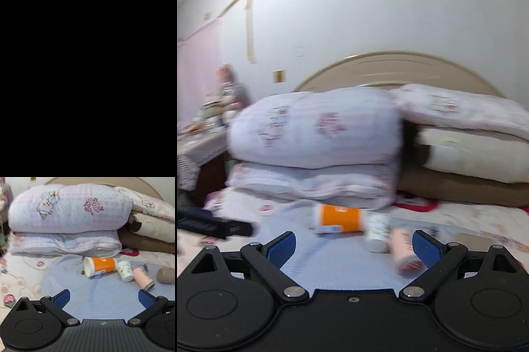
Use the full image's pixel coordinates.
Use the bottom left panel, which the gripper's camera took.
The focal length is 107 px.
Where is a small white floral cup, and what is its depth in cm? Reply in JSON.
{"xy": [125, 270], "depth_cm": 46.1}
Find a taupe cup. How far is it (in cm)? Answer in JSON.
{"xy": [167, 275], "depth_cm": 47.0}
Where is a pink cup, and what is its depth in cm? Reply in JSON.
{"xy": [143, 276], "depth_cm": 44.4}
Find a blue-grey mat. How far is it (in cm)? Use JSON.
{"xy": [101, 291], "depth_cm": 42.4}
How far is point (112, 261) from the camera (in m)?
0.479
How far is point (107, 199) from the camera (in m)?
0.412
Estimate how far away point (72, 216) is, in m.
0.415
